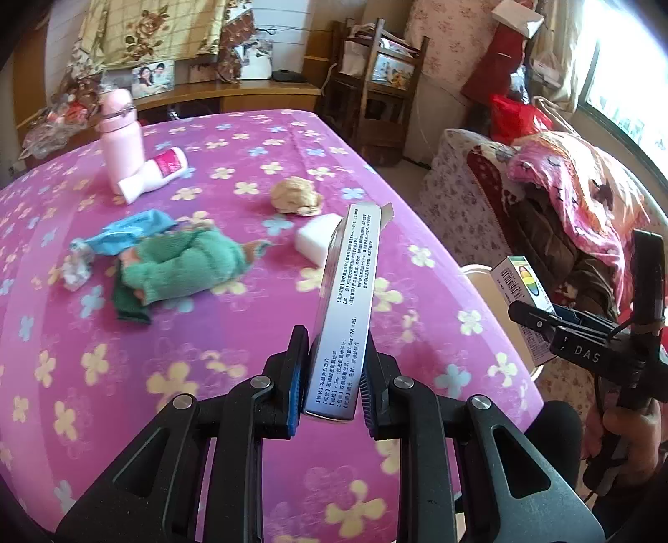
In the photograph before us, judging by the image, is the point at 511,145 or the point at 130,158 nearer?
the point at 130,158

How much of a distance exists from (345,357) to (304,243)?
18.9cm

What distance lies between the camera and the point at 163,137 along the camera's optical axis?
1.443 feet

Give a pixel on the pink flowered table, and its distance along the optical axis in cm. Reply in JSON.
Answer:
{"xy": [125, 376], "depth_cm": 15.4}

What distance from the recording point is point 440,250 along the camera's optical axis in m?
0.339

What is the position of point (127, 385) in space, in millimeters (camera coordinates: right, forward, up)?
(-170, 150, -95)

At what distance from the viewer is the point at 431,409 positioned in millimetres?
62

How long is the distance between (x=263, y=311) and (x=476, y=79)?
5.633 feet

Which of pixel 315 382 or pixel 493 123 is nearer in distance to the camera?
pixel 315 382

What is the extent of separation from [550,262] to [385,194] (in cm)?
53.2

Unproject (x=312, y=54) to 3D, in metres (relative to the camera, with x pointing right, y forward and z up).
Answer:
(-0.115, 1.212, 1.409)

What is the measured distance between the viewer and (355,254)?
0.369ft

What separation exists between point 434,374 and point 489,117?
1.574m

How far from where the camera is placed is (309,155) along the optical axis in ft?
1.486

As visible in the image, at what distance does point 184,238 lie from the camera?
202 millimetres

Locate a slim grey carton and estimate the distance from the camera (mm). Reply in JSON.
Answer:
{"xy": [349, 309], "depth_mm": 98}

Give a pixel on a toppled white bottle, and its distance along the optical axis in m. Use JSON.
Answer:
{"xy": [153, 173], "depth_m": 0.284}

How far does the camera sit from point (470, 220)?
0.814 meters

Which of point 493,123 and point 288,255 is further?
point 493,123

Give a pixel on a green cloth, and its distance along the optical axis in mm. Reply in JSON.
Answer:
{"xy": [184, 267], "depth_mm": 193}

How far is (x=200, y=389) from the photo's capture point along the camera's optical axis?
0.556 ft
